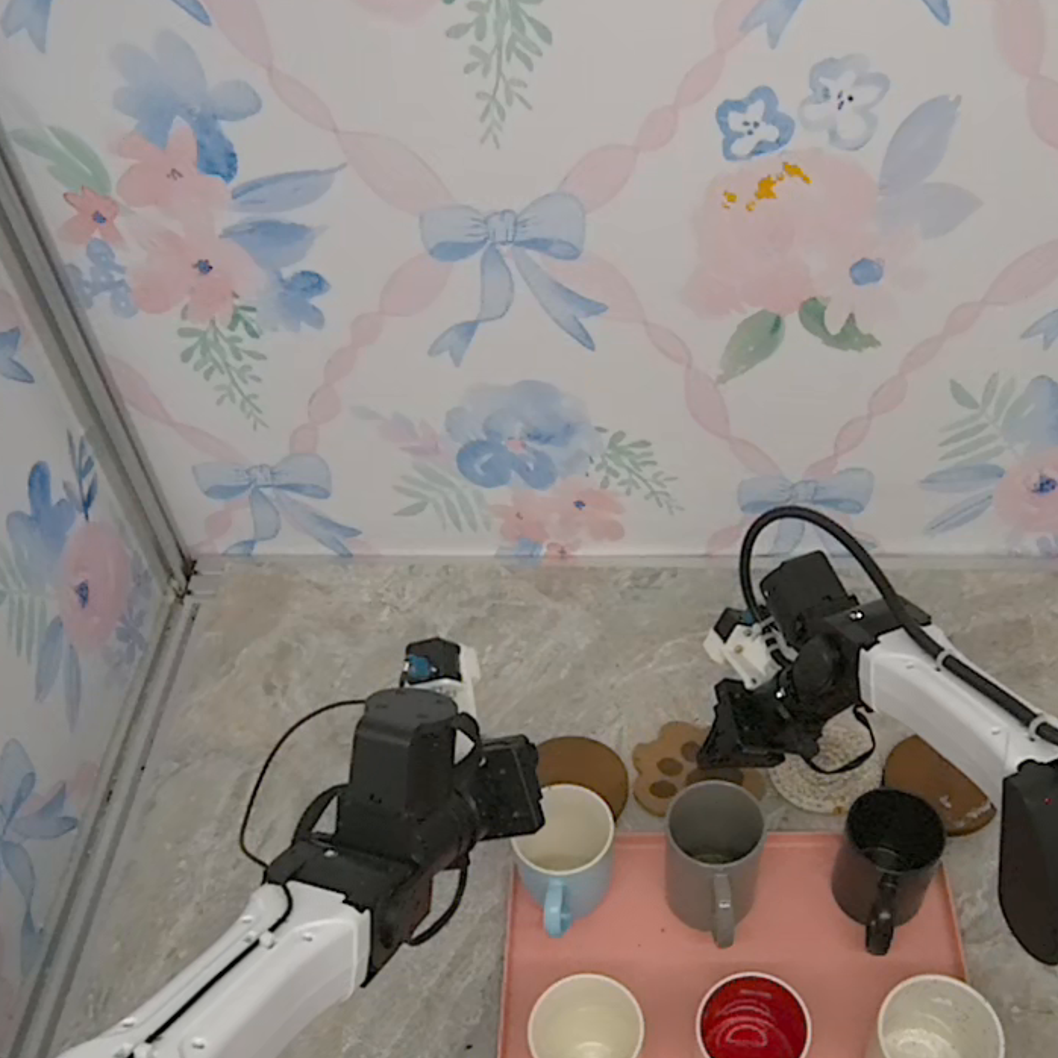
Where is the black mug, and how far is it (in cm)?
(887, 861), 97.0 cm
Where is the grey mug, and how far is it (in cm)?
(714, 835), 91.8 cm
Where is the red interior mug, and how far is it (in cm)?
(755, 1032), 88.5 cm
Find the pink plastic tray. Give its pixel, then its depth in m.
(801, 932), 0.953 m
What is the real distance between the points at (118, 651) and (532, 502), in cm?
45.4
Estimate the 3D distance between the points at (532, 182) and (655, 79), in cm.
13.2
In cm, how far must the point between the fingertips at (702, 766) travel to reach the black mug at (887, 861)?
19.4
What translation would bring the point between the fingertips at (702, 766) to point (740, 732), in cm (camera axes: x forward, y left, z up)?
-9.9, -2.8, 3.6
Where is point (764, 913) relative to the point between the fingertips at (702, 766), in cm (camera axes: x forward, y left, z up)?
-8.5, -5.0, -12.0
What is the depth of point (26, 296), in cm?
96.9
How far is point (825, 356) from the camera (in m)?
1.069
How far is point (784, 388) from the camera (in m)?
1.100
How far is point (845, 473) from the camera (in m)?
1.178
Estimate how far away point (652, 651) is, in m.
1.157
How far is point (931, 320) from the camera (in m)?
1.043
